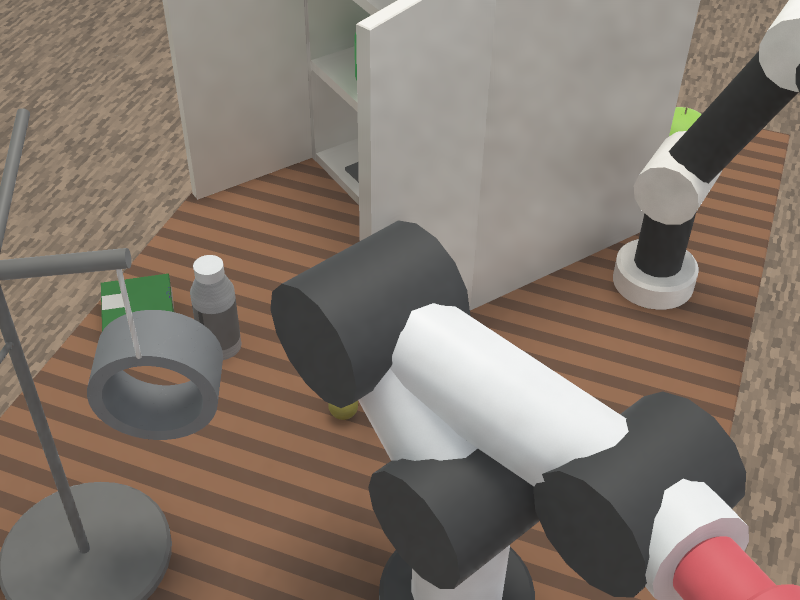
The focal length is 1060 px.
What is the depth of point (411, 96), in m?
0.879
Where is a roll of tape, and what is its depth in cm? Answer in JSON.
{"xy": [153, 402], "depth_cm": 85.1}
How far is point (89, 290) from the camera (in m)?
2.376
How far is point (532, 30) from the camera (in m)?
0.972
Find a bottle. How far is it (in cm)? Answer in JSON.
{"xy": [216, 303], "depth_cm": 107.2}
